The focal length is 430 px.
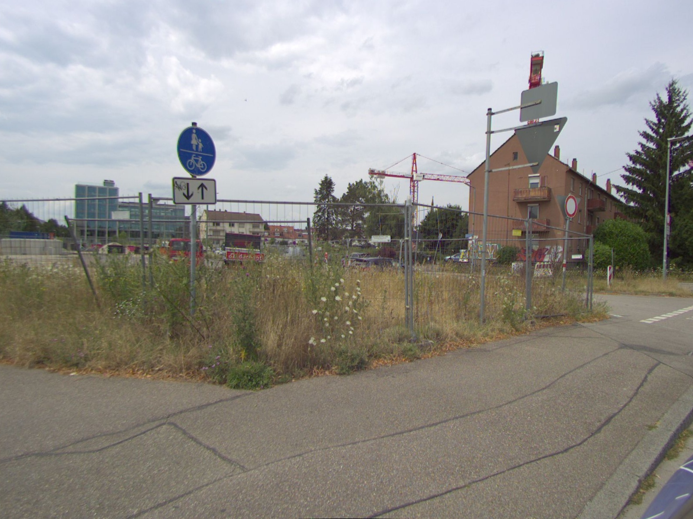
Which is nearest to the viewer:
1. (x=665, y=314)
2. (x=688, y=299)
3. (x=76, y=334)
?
(x=76, y=334)

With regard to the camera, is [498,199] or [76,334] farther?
[498,199]

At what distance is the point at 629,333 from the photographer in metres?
7.71

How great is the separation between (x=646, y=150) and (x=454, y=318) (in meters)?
48.9

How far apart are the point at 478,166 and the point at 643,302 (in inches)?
1226

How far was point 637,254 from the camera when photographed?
1520 inches

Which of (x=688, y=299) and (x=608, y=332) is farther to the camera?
(x=688, y=299)

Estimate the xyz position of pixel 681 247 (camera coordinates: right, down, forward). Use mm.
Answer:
(31489, -1072, 40155)

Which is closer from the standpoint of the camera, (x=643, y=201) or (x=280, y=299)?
(x=280, y=299)

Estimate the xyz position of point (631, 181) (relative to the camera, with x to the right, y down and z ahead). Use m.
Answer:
(30.44, -8.01, 45.72)

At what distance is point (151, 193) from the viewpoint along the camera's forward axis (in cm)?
567

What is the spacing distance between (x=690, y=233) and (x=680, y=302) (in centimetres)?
3131

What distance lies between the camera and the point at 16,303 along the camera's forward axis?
6.10 meters

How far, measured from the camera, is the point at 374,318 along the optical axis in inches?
254

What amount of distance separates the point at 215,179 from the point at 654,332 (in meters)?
8.54

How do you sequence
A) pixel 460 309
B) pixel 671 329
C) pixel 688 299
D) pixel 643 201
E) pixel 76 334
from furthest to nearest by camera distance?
pixel 643 201, pixel 688 299, pixel 671 329, pixel 460 309, pixel 76 334

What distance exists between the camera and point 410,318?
6338 mm

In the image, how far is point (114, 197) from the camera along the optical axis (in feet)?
18.9

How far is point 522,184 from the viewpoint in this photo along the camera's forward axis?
41.5 metres

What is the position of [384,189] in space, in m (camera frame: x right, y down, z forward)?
(5.94, -10.62, 67.30)

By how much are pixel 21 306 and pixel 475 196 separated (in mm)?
43062

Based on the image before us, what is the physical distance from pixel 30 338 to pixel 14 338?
0.66 feet

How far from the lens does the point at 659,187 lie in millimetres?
40744
